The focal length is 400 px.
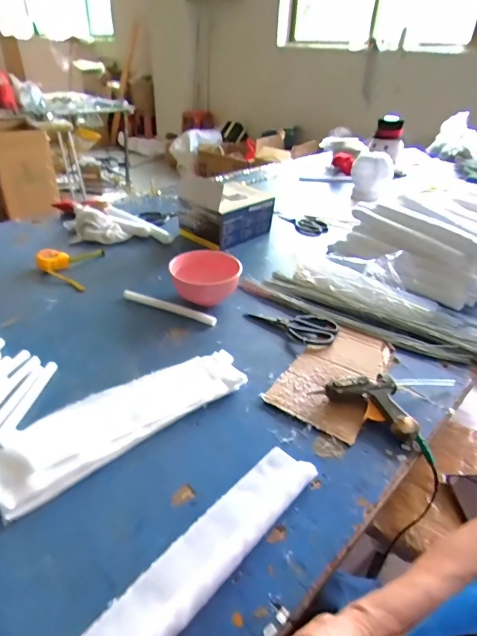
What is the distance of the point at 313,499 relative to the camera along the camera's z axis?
48.9 cm

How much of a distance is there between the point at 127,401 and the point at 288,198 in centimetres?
121.6

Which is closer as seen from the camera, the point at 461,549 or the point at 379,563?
the point at 461,549

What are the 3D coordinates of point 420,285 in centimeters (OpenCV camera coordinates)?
(39.0, -6.9, 85.6)

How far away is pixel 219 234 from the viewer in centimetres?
105.9

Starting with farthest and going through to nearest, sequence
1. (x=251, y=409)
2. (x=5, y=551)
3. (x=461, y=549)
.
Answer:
(x=251, y=409) → (x=5, y=551) → (x=461, y=549)

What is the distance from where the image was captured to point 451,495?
0.699 meters

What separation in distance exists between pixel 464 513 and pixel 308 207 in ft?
3.816

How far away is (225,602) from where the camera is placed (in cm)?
39.8

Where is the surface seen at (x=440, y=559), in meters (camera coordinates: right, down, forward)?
(0.177, 0.211, 0.350)

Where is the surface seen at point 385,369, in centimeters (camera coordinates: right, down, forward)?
(24.8, 8.6, 67.4)

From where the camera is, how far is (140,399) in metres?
0.588

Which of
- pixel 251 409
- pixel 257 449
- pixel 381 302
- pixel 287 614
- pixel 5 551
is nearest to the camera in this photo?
pixel 287 614

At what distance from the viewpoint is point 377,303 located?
2.659ft

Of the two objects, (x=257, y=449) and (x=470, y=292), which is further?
(x=470, y=292)

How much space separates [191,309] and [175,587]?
52.1cm

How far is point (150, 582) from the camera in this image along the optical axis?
406 millimetres

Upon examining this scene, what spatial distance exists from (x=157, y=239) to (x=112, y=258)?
0.151m

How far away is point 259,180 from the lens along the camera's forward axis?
1614 mm

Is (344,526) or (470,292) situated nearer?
(344,526)

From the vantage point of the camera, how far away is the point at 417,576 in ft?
1.099

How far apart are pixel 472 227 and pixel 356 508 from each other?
68.5 centimetres

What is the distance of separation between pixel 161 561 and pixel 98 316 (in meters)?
0.498
